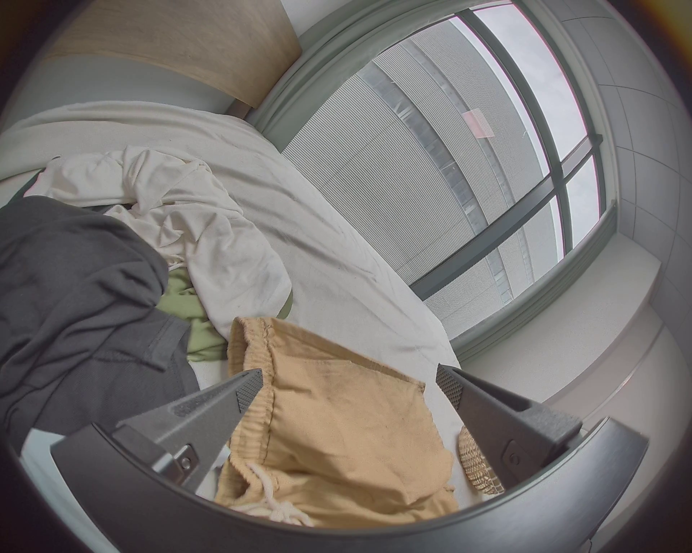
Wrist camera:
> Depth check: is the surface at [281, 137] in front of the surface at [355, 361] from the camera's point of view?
no
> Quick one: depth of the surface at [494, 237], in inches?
44.1 inches
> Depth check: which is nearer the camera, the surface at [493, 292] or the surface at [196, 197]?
the surface at [196, 197]
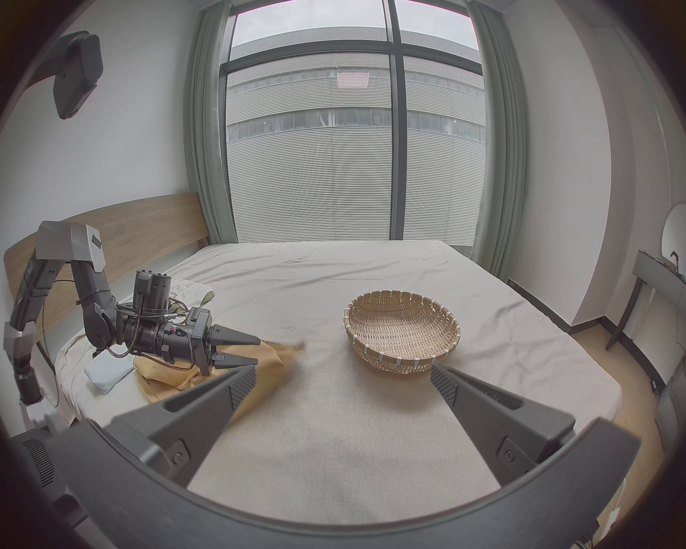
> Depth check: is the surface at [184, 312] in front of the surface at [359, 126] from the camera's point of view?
yes
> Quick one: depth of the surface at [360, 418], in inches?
10.7 inches
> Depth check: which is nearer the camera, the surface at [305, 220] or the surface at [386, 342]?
the surface at [386, 342]
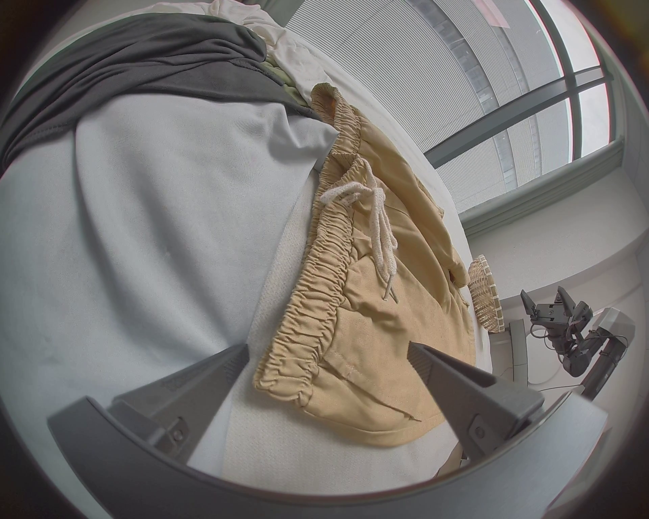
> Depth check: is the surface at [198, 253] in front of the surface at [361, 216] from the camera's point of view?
yes
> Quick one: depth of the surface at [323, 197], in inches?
4.8 inches
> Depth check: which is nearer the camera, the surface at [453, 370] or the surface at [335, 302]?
the surface at [453, 370]
